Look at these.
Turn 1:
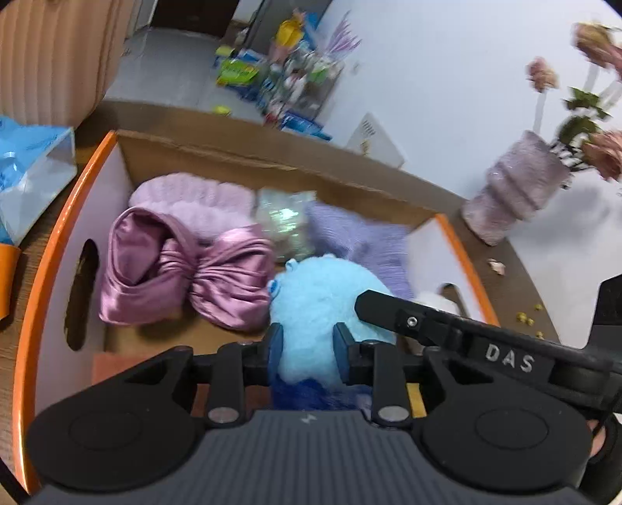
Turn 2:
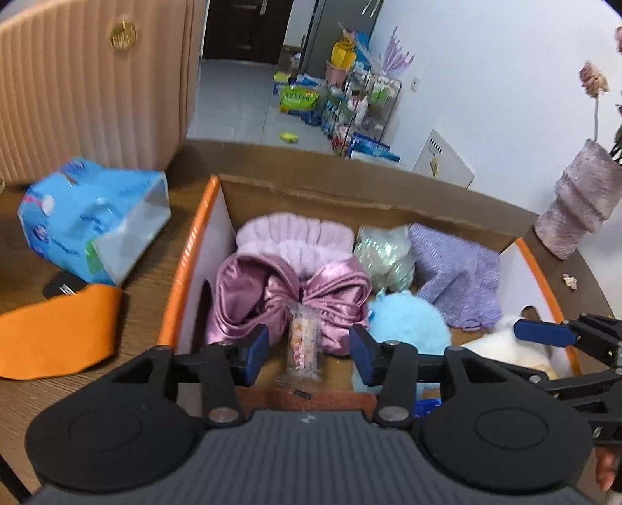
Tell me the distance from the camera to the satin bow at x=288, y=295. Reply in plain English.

The satin bow at x=288, y=295 sits about 187 millimeters away.

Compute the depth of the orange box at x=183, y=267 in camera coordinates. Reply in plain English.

Looks like 151 millimeters.

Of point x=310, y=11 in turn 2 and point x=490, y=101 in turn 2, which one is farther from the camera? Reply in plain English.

Point x=310, y=11 in turn 2 is more distant.

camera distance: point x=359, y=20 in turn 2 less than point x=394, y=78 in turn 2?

nope

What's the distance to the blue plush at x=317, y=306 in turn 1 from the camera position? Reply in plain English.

That's 158 millimeters.

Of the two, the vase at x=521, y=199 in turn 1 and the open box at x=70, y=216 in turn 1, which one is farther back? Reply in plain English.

The vase is the more distant one.

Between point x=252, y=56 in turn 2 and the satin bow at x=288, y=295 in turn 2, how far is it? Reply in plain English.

Looks like 4545 millimeters.

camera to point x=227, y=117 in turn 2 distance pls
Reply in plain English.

Approximately 2095 millimeters.

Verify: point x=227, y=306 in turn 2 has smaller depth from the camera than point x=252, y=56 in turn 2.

yep

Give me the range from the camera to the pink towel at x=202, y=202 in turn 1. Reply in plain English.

Roughly 199 millimeters from the viewpoint.

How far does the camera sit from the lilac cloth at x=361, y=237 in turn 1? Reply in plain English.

224 millimeters or so.

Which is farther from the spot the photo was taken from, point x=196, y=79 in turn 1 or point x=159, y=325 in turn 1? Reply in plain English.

Point x=196, y=79 in turn 1 is more distant.

